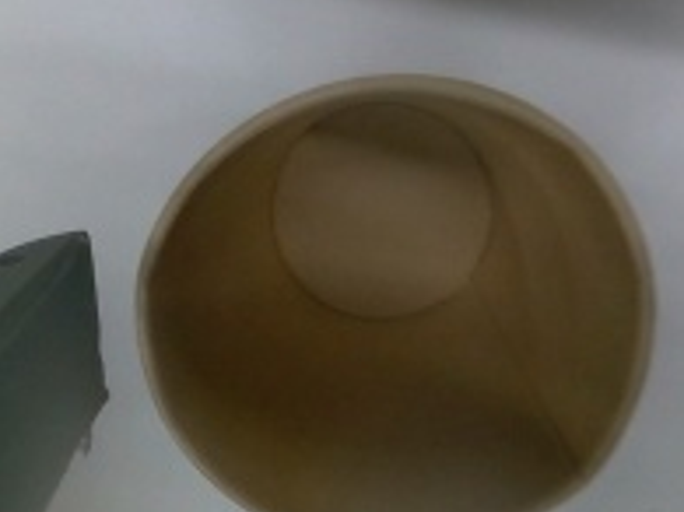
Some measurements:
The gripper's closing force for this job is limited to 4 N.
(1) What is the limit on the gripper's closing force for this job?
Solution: The limit is 4 N.
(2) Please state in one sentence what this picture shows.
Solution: The picture shows a view down into an empty brown paper cup on a pale surface, with a dark grey-green object at the left edge.
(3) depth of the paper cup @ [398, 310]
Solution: approx. 188 mm
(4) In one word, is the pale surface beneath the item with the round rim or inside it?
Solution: Beneath
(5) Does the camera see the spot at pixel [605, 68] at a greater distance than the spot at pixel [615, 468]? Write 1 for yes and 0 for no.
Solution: 0
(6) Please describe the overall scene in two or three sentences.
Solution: A round, brown container that resembles a paper cup is seen from above, with its open mouth facing the camera and nothing visible inside. It rests against a plain, whitish surface. A dark grey-green angular piece, probably part of the gripper, enters from the left side.
